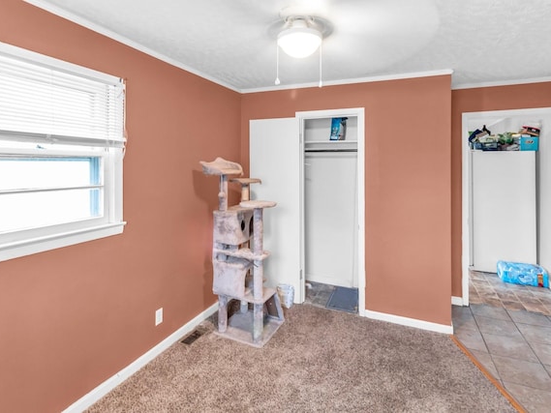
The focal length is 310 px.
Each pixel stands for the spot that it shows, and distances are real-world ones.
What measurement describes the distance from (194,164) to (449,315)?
2.65 m

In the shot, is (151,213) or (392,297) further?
(392,297)

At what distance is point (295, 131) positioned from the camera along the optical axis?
10.7 feet

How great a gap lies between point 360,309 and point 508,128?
3988 mm

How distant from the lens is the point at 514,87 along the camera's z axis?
2.99 meters

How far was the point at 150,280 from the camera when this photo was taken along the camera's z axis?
2.39 meters

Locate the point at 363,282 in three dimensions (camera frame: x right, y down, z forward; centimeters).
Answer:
(87, 76, 308)

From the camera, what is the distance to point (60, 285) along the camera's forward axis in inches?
70.0

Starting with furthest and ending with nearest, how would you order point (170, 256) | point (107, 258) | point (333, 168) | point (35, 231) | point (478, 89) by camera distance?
point (333, 168), point (478, 89), point (170, 256), point (107, 258), point (35, 231)

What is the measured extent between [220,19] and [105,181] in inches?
48.5

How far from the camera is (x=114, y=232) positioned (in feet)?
6.80

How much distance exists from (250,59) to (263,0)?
2.95 ft

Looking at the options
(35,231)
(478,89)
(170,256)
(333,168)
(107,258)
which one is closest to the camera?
(35,231)

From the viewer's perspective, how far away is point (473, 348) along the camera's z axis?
8.35ft

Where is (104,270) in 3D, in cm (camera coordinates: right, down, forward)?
(-110, 41, 203)

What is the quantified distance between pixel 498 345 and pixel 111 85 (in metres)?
3.53

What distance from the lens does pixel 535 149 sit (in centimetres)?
413

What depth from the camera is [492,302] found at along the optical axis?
3.44m

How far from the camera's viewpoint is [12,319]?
5.15ft

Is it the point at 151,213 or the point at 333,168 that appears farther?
the point at 333,168

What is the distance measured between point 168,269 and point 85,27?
174 cm

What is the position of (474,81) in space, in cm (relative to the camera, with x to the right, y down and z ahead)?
(194, -122, 302)
